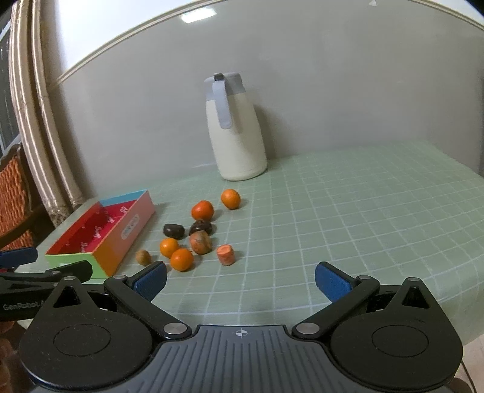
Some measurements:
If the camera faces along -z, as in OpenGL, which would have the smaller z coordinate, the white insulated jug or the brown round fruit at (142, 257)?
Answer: the white insulated jug
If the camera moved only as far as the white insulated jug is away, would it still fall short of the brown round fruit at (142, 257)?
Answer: no
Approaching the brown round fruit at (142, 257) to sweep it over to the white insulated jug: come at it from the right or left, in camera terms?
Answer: left
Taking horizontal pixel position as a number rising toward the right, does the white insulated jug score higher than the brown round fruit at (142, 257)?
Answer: yes
